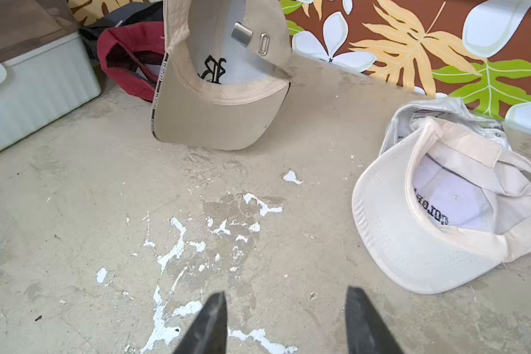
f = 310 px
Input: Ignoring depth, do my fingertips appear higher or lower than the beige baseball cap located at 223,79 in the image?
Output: In the image, the fingertips appear lower than the beige baseball cap located at 223,79.
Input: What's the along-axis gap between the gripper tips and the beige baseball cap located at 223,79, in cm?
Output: Looking down the gripper's axis, the fingertips are behind the beige baseball cap located at 223,79 by 34.3cm.
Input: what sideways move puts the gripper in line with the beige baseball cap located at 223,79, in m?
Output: The left/right displacement of the beige baseball cap located at 223,79 relative to the tool tip is 0.086m to the left.
